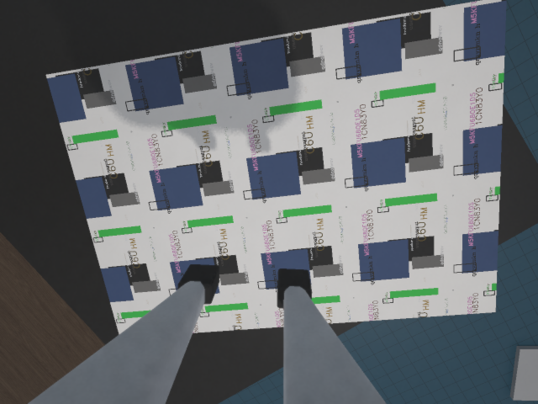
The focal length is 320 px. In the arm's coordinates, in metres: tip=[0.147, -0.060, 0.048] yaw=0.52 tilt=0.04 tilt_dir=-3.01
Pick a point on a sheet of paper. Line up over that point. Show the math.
Sheet of paper: pixel (299, 168)
Going straight down, the gripper lands at: (271, 199)
Offset right in the image ≈ 0.018 m
Offset up in the image ≈ 0.023 m
Image right, in the arm's axes = (cos(yaw), sin(yaw)) = (cos(0.52), sin(0.52)) = (0.868, 0.497)
Image up, in the arm's axes = (-sin(yaw), cos(yaw)) = (-0.497, 0.868)
Move = offset right × image right + offset up × image up = 0.018 × (0.868, 0.497) + 0.023 × (-0.497, 0.868) = (0.004, 0.029) m
Goal = tip + move = (0.147, -0.060) + (0.004, 0.029) = (0.151, -0.031) m
Length of the move = √(0.004² + 0.029²) = 0.029 m
Lined up to begin with (within 0.02 m)? 0.029 ≥ 0.02, so no
